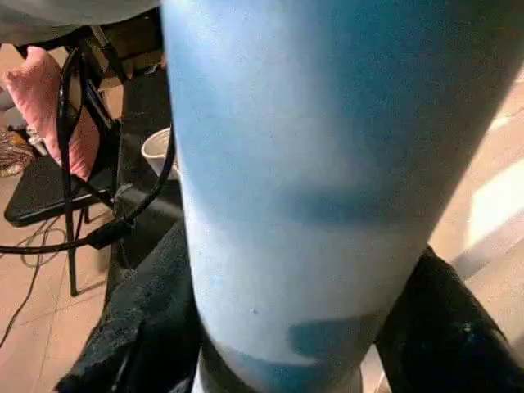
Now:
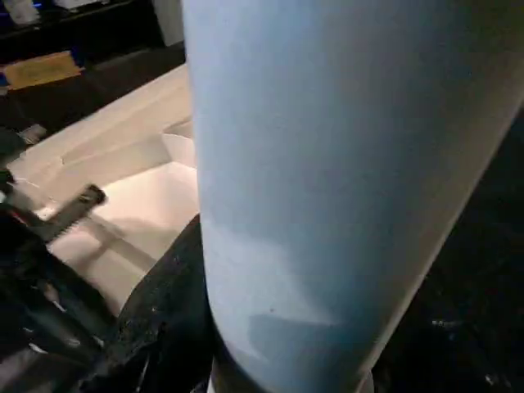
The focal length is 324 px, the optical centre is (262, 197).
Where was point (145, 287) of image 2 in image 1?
on the gripper
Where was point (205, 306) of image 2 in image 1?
on the gripper
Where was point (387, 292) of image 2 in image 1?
on the gripper
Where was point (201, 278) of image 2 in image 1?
on the gripper
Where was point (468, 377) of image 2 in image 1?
on the gripper
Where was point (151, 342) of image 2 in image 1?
on the gripper
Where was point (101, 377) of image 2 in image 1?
on the gripper
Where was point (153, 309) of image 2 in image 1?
on the gripper
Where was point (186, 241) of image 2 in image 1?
on the gripper
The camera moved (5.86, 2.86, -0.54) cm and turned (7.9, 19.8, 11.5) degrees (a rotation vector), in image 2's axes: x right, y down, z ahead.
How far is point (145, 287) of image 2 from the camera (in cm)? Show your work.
In image 1: it moves with the camera, so can't triangulate
Depth ≈ 6.9 cm
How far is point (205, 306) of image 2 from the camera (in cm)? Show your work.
In image 1: it moves with the camera, so can't triangulate
Depth ≈ 7.1 cm
